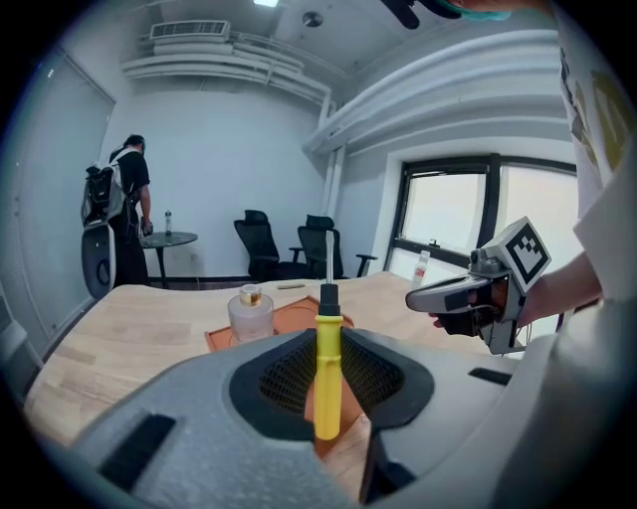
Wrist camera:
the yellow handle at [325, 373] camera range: 0.09 m
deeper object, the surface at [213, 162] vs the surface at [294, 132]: the surface at [294, 132]
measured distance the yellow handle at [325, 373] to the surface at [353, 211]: 1.79 m
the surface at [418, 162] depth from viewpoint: 1.24 m
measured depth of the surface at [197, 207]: 1.44 m
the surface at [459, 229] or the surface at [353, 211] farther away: the surface at [353, 211]
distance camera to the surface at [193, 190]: 1.36 m
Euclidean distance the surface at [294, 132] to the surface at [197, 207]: 1.60 m
